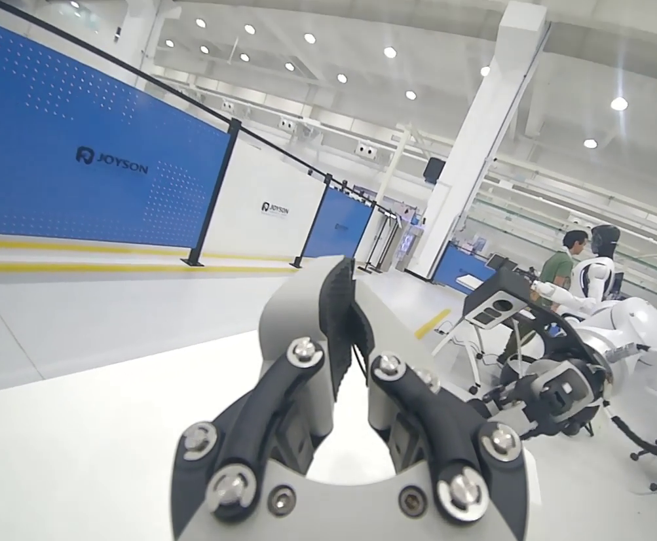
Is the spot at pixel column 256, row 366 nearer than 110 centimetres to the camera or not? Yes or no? Yes
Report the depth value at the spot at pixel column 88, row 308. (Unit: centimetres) ~152.1 centimetres
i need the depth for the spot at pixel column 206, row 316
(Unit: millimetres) ~1873 millimetres
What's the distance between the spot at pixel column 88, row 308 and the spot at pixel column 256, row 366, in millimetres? ~1431 millimetres
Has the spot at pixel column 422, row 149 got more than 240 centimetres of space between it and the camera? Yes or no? Yes
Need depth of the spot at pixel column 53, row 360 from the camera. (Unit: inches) ~45.0 inches
